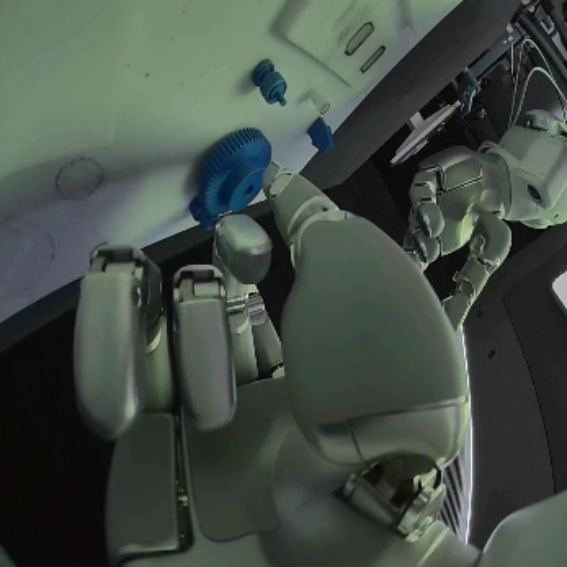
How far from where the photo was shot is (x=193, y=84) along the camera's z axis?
0.255 ft

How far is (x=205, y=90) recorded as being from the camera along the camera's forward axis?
8.5 cm

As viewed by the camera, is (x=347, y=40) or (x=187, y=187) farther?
(x=187, y=187)

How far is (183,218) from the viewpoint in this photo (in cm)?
18.2

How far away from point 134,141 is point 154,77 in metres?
0.030

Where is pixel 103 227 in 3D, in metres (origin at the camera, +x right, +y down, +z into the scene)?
(-0.115, -0.025, 0.112)

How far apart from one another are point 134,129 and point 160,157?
0.091ft

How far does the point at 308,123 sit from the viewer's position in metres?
0.180

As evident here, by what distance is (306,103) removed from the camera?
0.151 meters

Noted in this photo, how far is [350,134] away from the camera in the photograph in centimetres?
29.4

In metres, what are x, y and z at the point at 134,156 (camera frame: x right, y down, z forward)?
(-0.076, -0.049, 0.089)

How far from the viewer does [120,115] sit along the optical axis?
0.210 feet

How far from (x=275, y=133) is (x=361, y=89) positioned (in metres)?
0.107

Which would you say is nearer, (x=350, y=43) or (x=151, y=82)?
(x=151, y=82)

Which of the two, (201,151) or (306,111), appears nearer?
(201,151)

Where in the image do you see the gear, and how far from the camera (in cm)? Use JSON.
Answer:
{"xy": [232, 172], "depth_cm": 13.9}

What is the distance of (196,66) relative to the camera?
0.071 meters

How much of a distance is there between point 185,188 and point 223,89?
7.3cm
